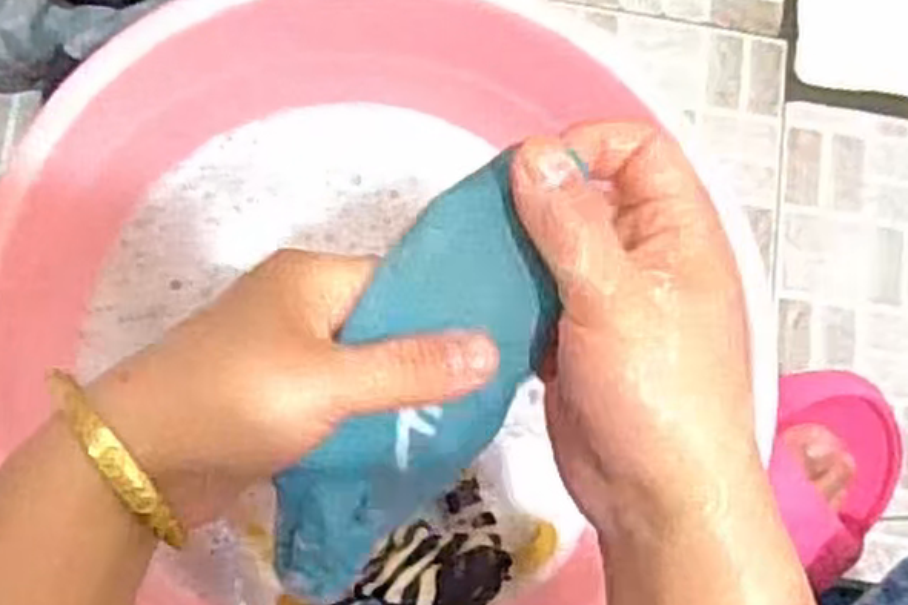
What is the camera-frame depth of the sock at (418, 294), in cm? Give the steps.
Opposite edges: (519, 220), (286, 592)
Actual size across the line of sight ≈ 13.9 cm
Apparent size = sqrt((519 - 286)^2 + (592 - 220)^2) = 439 px
Focal length ≈ 1080 px
Depth = focal length * actual size / apparent size = 1080 * 13.9 / 439 = 34.2 cm
